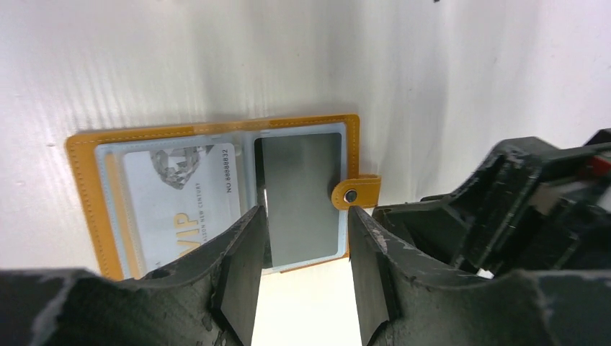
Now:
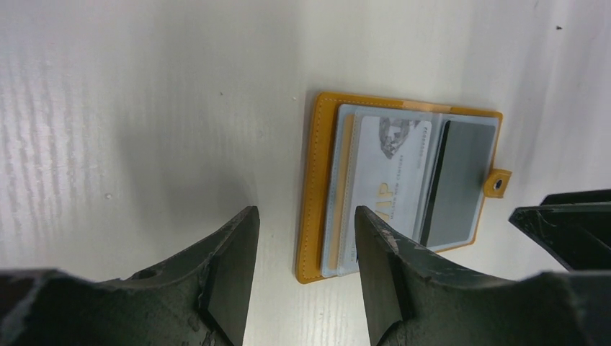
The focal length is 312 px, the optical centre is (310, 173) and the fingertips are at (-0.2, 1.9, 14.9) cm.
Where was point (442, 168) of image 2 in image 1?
[267, 187]
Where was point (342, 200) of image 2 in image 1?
[128, 235]
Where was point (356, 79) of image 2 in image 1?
[127, 111]
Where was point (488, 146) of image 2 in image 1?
[334, 155]
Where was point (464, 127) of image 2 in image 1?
[287, 141]
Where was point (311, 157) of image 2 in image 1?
[83, 198]
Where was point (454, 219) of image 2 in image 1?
[308, 235]
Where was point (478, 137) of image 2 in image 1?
[315, 147]
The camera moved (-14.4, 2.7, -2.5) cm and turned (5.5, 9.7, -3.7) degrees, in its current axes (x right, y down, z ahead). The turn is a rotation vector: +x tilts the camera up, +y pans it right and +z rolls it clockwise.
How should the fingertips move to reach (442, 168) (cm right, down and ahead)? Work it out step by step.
Match in image 1: (267, 187)
Lens distortion: small
Corrected for the turn = (267, 187) rotated by (-5.5, -9.7, 3.7) degrees = (209, 214)
Disparity in x = 209 − 442 = -233 px
Pixels from centre = 209 − 310 = -101 px
Depth = (focal length × move right − pixels from centre × move ahead) / disparity = (312 × (-14.4) − (-101) × (-2.5)) / (-233) = (-4492.8 − 252.5) / (-233) = -4745.3 / (-233) = 20.4 cm
Right of the camera = (x − centre x) × depth / focal length = (442 − 310) × 20.4 / 312 = 8.6 cm
Down from the camera = (y − centre y) × depth / focal length = (168 − 173) × 20.4 / 312 = -0.3 cm
Offset = (right, down, depth) − fingertips = (8.6, -0.3, 20.4) − (-0.2, 1.9, 14.9) = (8.8, -2.2, 5.5) cm
Between the fingers? no
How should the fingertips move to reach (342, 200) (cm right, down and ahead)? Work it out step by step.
Match in image 1: (128, 235)
Lens distortion: small
Corrected for the turn = (128, 235) rotated by (-5.5, -9.7, 3.7) degrees = (37, 261)
Disparity in x = 37 − 342 = -305 px
Pixels from centre = 37 − 310 = -273 px
Depth = (focal length × move right − pixels from centre × move ahead) / disparity = (312 × (-14.4) − (-273) × (-2.5)) / (-305) = (-4492.8 − 682.5) / (-305) = -5175.3 / (-305) = 17.0 cm
Right of the camera = (x − centre x) × depth / focal length = (342 − 310) × 17.0 / 312 = 1.7 cm
Down from the camera = (y − centre y) × depth / focal length = (200 − 173) × 17.0 / 312 = 1.5 cm
Offset = (right, down, depth) − fingertips = (1.7, 1.5, 17.0) − (-0.2, 1.9, 14.9) = (1.9, -0.4, 2.1) cm
Between the fingers? no
